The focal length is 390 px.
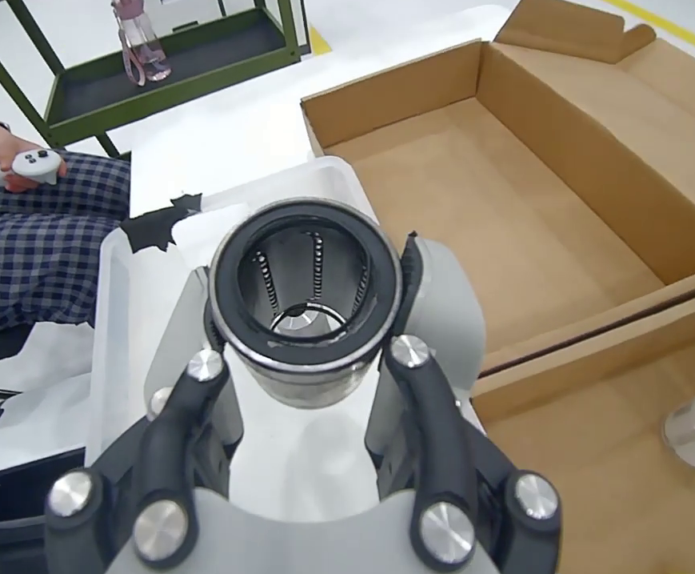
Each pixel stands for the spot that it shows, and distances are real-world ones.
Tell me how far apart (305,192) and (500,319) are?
18.1 cm

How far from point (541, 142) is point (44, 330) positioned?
130.1 cm

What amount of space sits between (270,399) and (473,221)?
0.23 m

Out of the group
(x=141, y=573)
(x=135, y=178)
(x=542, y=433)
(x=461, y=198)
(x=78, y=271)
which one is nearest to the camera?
(x=141, y=573)

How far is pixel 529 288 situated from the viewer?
1.021 feet

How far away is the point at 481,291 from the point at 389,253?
0.23 meters

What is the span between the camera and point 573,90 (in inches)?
13.58

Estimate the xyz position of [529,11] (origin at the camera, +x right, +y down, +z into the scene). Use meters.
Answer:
(0.190, -0.288, 0.384)

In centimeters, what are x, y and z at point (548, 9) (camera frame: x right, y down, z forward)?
(21.4, -29.5, 38.9)

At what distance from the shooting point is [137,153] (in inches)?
19.49

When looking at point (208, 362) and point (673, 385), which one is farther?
point (673, 385)

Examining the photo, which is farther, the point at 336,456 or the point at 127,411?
the point at 336,456

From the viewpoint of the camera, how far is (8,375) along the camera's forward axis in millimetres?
969

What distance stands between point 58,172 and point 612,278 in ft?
2.41

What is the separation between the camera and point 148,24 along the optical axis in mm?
925

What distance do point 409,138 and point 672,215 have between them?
0.826 ft

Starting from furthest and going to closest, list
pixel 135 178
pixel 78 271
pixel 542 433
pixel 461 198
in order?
pixel 78 271, pixel 135 178, pixel 461 198, pixel 542 433

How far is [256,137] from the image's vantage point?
474 mm

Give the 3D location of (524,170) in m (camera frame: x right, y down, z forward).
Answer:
(0.172, -0.115, 0.378)

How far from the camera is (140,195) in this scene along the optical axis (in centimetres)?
44.5

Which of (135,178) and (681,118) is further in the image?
(135,178)

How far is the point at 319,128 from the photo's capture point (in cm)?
41.2

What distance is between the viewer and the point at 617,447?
0.807 feet
